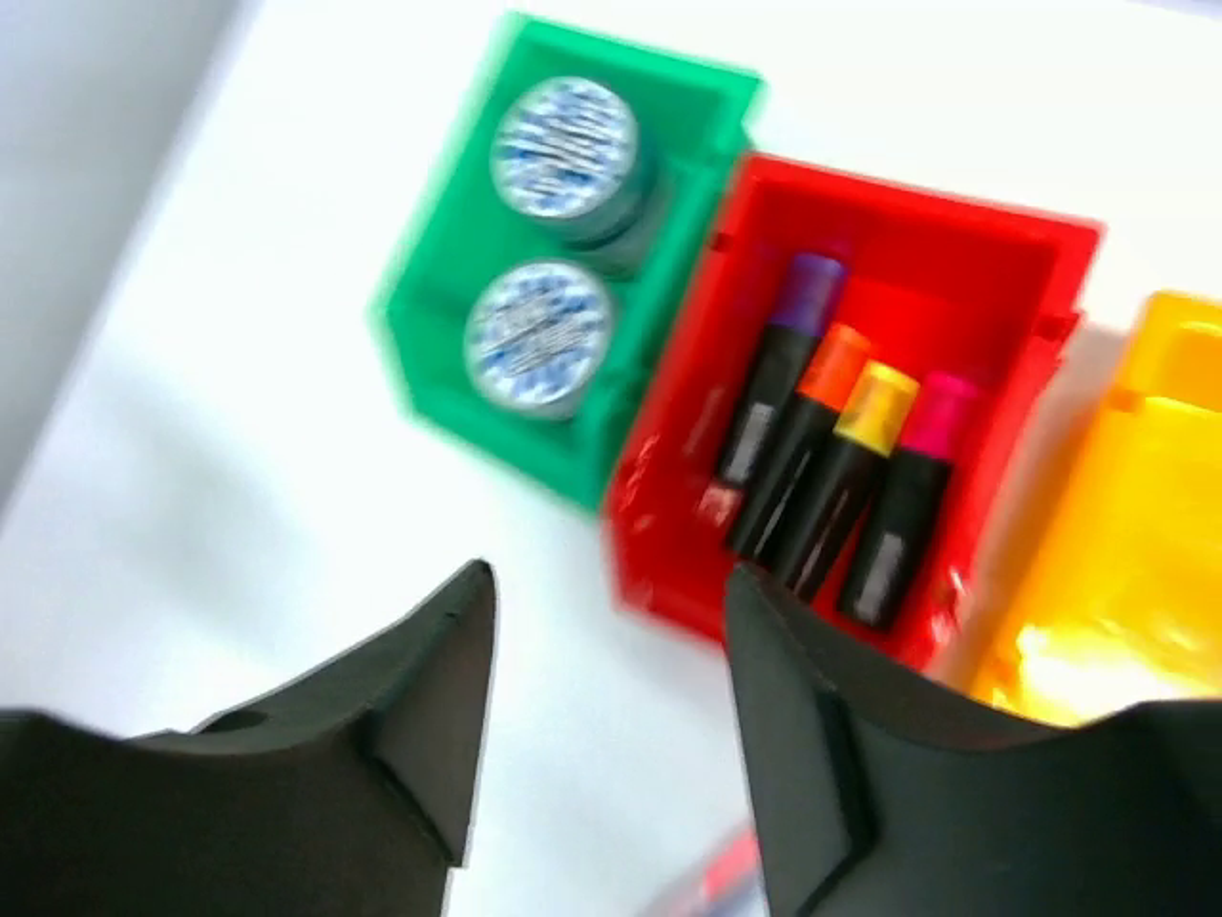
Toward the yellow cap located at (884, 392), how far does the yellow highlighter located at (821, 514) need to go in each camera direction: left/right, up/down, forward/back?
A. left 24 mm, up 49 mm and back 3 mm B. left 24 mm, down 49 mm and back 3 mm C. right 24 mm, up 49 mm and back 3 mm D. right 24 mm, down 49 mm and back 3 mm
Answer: C
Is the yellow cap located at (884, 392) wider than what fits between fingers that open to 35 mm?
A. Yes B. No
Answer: B
